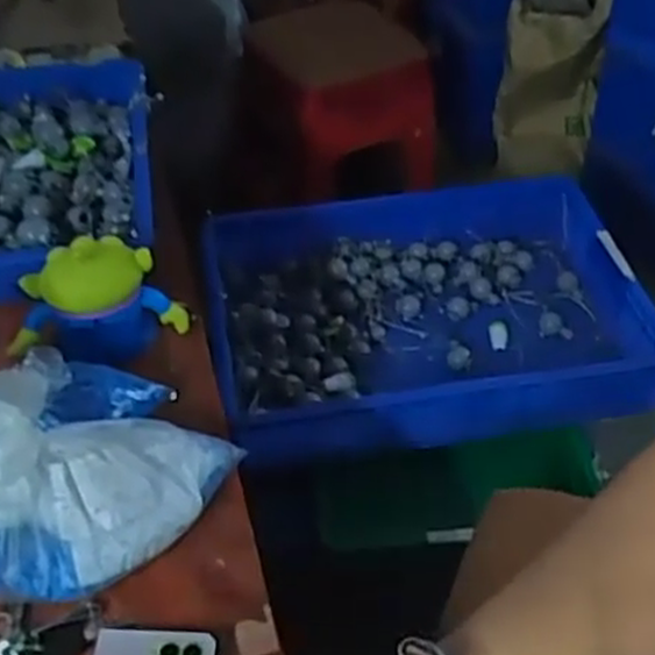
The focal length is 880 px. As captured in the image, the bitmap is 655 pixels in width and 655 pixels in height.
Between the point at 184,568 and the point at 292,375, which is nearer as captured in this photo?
the point at 184,568

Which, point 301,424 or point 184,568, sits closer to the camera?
point 184,568

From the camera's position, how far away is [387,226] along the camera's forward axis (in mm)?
1556

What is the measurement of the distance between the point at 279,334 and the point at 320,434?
0.843 feet

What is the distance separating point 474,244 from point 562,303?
207 millimetres

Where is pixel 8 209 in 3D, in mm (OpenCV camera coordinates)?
(-397, -147, 1102)

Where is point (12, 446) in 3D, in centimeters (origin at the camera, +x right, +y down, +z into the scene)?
(-23.8, 8.9, 67.8)

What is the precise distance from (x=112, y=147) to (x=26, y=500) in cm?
60.8

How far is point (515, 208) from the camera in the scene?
1.557 m

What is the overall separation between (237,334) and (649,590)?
1097 mm

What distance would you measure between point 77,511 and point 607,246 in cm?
100.2

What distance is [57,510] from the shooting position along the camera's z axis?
2.261 ft

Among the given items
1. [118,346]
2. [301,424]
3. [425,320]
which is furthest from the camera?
[425,320]

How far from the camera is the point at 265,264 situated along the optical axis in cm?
154.1

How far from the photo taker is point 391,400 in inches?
46.06

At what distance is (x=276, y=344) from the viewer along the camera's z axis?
1377 millimetres

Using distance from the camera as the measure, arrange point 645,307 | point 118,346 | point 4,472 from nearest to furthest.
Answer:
point 4,472
point 118,346
point 645,307

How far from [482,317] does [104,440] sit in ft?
2.761

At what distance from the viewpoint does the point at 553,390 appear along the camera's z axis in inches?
47.11

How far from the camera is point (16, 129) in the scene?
118.6 centimetres

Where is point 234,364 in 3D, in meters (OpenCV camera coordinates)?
(-0.140, 0.056, 1.342)

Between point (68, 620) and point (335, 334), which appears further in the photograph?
point (335, 334)

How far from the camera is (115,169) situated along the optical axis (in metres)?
1.138
